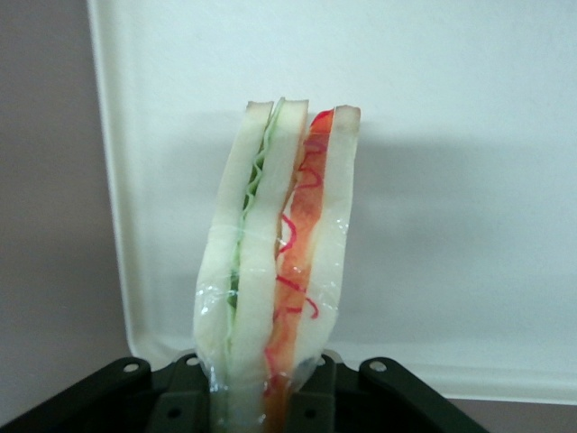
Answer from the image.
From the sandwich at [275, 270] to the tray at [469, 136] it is 151 mm.
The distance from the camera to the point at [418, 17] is 176 mm.
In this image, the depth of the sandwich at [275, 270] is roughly 106 mm.
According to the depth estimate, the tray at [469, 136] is 195 mm from the camera.
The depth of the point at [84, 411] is 94 mm.
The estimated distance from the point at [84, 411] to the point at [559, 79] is 252 mm.
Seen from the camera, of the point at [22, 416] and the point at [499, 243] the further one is the point at [499, 243].
